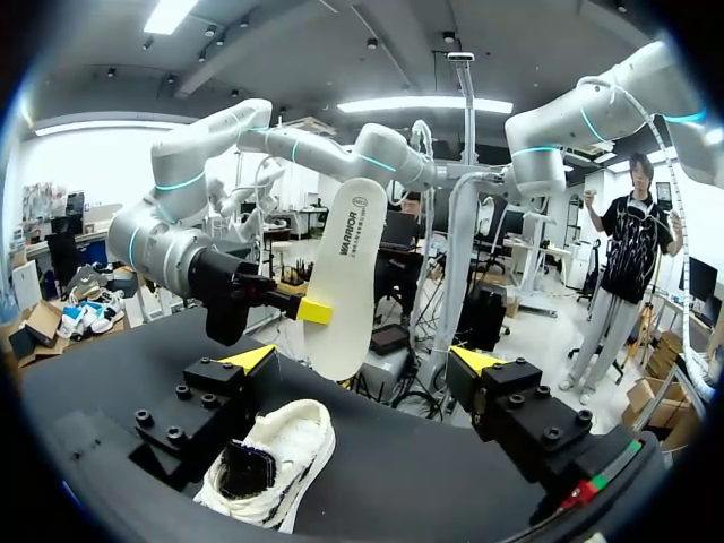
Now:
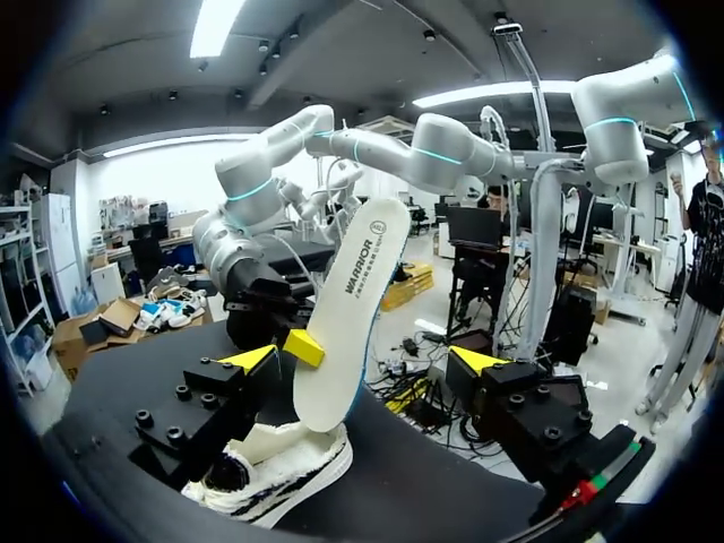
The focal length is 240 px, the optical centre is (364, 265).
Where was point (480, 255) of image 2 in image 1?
[392, 255]
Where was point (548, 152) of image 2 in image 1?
[469, 165]
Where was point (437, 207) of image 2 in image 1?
hidden
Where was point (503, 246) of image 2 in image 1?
[416, 246]
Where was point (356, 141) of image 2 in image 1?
[296, 141]
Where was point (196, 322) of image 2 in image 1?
[117, 327]
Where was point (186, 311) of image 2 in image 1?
[107, 314]
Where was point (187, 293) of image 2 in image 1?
[106, 294]
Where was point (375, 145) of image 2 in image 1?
[315, 146]
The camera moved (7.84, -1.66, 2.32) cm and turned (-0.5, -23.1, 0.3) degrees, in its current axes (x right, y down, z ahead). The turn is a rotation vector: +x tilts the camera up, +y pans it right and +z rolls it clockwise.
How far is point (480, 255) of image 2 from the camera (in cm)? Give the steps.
In image 1: (392, 255)
Lens distortion: too large to triangulate
Depth ≈ 170.9 cm
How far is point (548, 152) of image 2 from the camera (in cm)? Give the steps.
In image 1: (469, 165)
Lens distortion: too large to triangulate
Depth ≈ 57.8 cm
